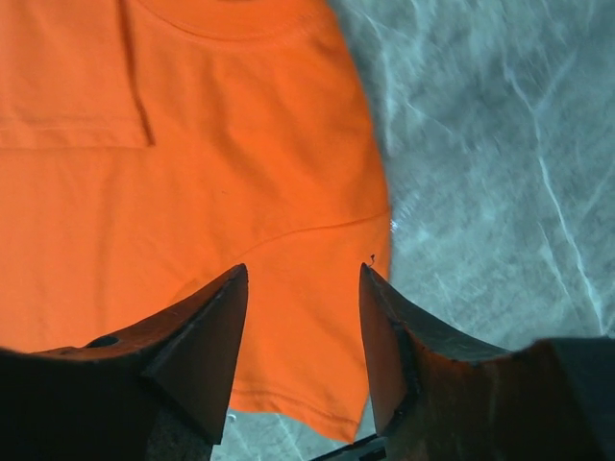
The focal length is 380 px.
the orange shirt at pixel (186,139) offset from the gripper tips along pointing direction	4.2 inches
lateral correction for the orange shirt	left
